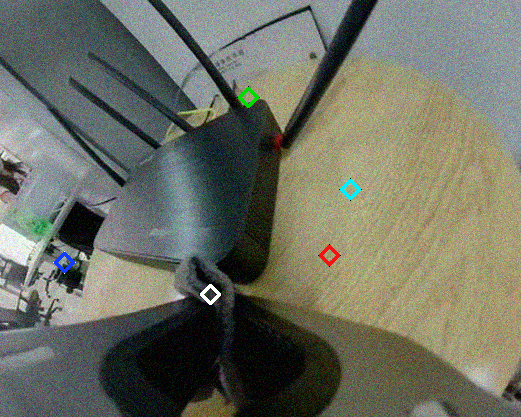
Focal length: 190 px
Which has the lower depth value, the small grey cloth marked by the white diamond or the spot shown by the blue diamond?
small grey cloth marked by the white diamond
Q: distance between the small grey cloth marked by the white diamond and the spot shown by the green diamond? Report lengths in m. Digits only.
0.328
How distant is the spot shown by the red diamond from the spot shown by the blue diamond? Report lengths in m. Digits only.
1.030
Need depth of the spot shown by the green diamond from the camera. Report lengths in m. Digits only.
0.311
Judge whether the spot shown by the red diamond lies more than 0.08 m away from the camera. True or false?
true
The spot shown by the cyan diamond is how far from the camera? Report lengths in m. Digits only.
0.134
